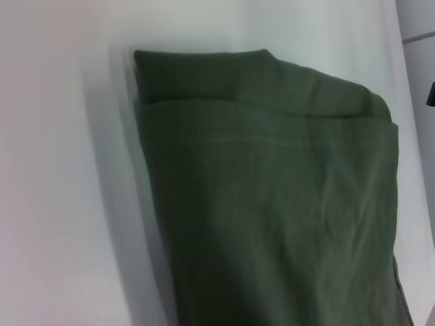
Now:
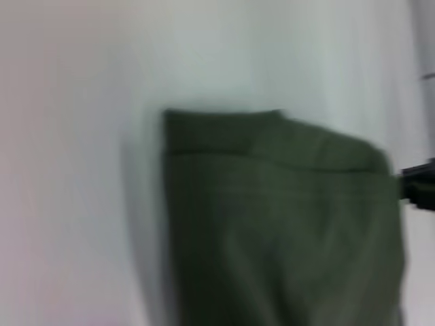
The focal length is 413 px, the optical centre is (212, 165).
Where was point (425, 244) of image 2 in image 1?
[407, 205]
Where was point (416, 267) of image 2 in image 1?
[399, 227]
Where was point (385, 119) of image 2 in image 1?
[371, 77]
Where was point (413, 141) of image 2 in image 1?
[397, 103]
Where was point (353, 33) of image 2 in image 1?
out of view
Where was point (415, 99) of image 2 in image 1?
[399, 62]
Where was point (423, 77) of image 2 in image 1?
[405, 41]
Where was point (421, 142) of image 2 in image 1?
[404, 105]
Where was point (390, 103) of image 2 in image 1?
[376, 62]
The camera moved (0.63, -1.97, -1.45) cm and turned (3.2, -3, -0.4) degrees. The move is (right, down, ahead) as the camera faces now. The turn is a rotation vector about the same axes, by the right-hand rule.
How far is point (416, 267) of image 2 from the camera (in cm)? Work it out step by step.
Match in image 1: (399, 227)
Lens distortion: small
With the camera's turn undone = (399, 227) rotated by (-3.2, 3, 0.4) degrees = (427, 254)
Shift in y = 254 - 267 = -13 px
Pixels from centre = 254 - 165 = 89 px
Depth = (focal length * move down - pixels from centre * move ahead) / shift = (413 * (-1.97) - 89 * (-1.45)) / (-13) = (-813.61 - (-129.05)) / (-13) = -684.56 / (-13) = 52.7 cm
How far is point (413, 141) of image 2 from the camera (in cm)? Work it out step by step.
Match in image 1: (397, 103)
Lens distortion: small
With the camera's turn undone = (397, 103) rotated by (-3.2, 3, 0.4) degrees = (423, 127)
Shift in y = 127 - 141 = -14 px
Pixels from centre = 127 - 165 = -38 px
Depth = (focal length * move down - pixels from centre * move ahead) / shift = (413 * (-1.97) - (-38) * (-1.45)) / (-14) = (-813.61 - 55.1) / (-14) = -868.71 / (-14) = 62.1 cm
